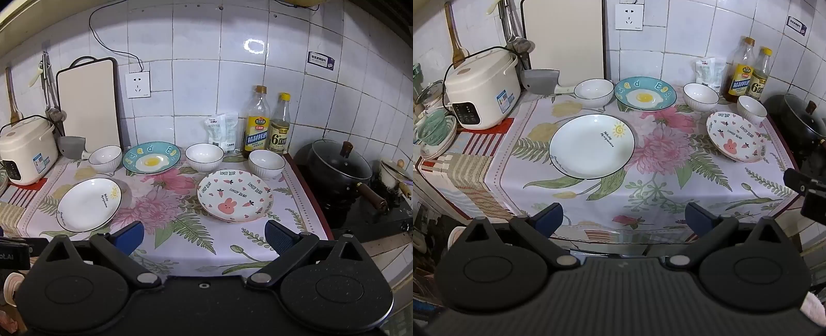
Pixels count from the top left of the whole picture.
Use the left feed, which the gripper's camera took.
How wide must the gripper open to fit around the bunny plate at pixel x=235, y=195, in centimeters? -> about 20.0 cm
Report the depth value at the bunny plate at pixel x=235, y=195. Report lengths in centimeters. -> about 52.1 cm
